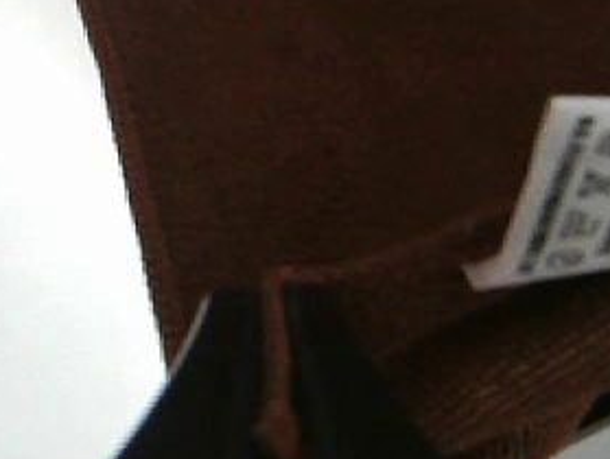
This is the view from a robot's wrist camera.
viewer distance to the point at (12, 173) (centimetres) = 32.7
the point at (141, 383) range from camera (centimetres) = 34.7
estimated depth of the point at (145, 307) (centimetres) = 34.0
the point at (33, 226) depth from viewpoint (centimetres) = 33.1
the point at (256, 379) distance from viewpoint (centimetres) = 9.8
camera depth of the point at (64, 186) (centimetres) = 32.9
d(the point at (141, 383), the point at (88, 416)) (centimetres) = 1.9
